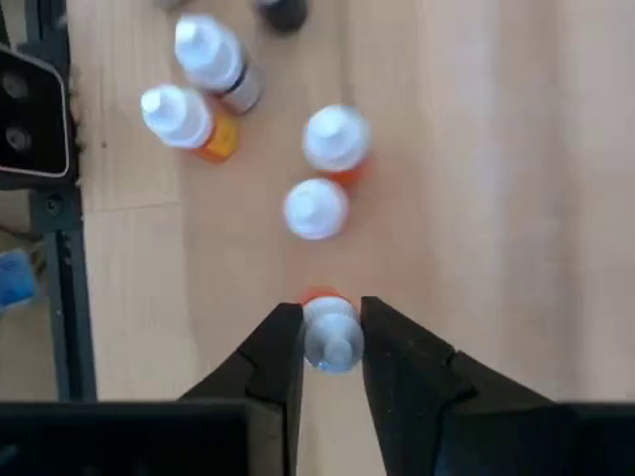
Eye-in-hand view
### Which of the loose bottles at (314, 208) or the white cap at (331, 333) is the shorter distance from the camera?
white cap

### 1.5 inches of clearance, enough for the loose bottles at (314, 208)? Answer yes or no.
yes

